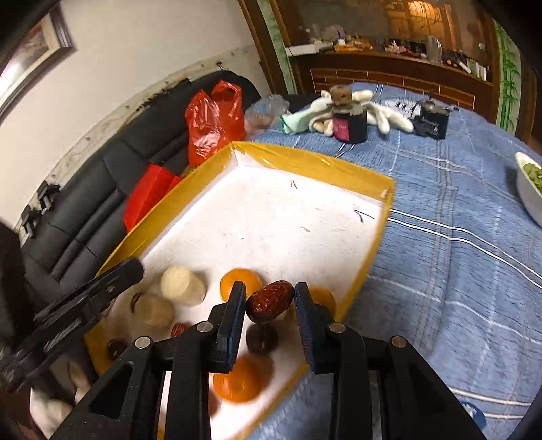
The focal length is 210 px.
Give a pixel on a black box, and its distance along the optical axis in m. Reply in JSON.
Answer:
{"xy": [349, 127], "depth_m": 0.264}

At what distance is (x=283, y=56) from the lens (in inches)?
42.82

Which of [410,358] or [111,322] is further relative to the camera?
[111,322]

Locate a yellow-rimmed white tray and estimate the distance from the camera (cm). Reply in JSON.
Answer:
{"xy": [305, 162], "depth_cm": 22.8}

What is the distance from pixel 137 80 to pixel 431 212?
4.691ft

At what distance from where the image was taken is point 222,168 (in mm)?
278

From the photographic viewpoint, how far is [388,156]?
0.807 feet

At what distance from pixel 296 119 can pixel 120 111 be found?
1.151 m

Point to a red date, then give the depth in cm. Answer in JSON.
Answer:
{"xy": [270, 301], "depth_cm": 11.6}

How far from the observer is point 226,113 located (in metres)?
0.669

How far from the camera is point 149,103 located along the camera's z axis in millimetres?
897

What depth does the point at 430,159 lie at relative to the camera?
0.717 ft

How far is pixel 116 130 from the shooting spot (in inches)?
33.22

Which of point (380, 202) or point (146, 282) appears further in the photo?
point (146, 282)

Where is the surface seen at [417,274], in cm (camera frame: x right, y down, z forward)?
(13.1, 3.6, 14.5)

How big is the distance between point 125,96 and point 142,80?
14.3cm

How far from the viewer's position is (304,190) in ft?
0.781

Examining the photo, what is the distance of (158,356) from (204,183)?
0.784 feet

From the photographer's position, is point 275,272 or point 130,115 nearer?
point 275,272

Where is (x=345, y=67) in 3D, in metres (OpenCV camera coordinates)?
(0.420, -0.902, 0.798)

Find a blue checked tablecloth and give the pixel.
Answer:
[457, 237]
